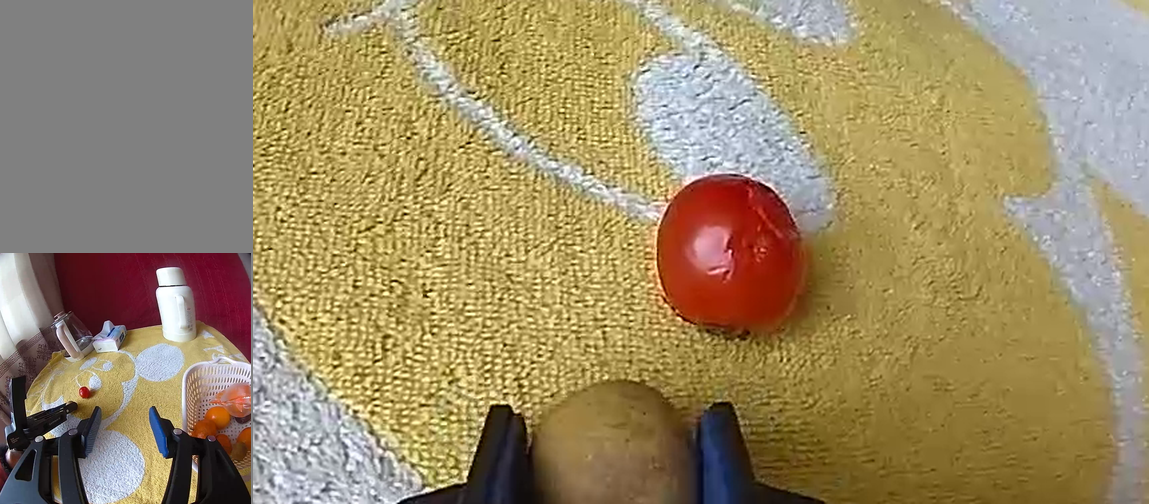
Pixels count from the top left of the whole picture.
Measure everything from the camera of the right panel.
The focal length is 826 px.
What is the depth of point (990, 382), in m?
0.161
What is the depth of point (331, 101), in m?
0.168
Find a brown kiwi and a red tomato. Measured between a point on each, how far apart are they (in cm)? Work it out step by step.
Brown kiwi: pixel (614, 488), depth ≈ 10.9 cm
Red tomato: pixel (732, 254), depth ≈ 14.2 cm
Offset across the image ≈ 3.7 cm
Depth offset = 14.2 - 10.9 = 3.3 cm
Distance = √(offset across the image² + depth offset²) = √(3.7² + 3.3²) = 5.0 cm
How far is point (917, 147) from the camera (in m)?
0.203
